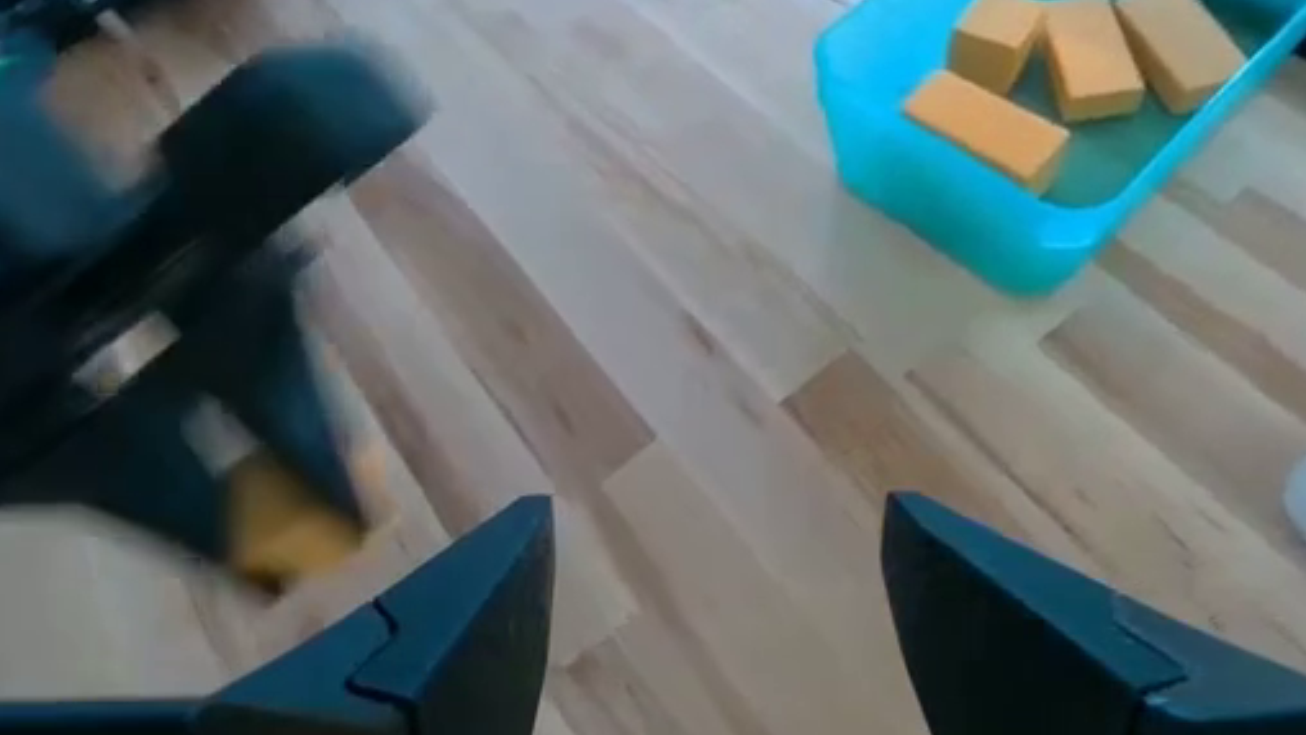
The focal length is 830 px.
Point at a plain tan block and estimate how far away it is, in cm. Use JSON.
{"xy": [960, 111], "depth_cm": 33.5}
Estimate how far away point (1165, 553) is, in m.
0.280
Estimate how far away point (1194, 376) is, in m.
0.304
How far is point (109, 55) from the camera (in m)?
0.502
